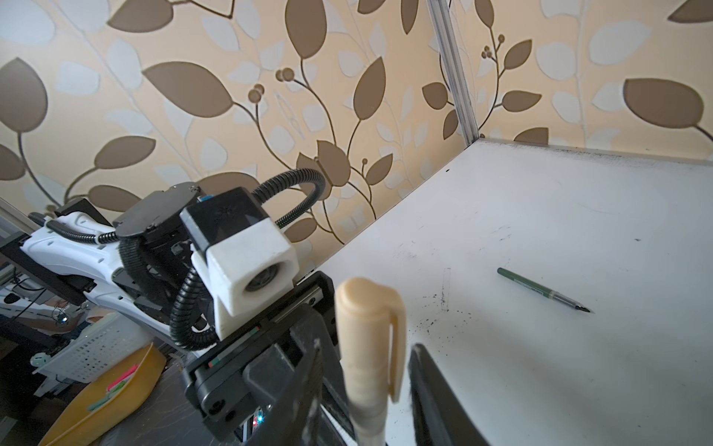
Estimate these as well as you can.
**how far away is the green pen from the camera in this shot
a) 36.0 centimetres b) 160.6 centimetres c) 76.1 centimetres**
a) 36.0 centimetres

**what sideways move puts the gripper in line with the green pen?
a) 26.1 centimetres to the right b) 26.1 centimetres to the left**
a) 26.1 centimetres to the right

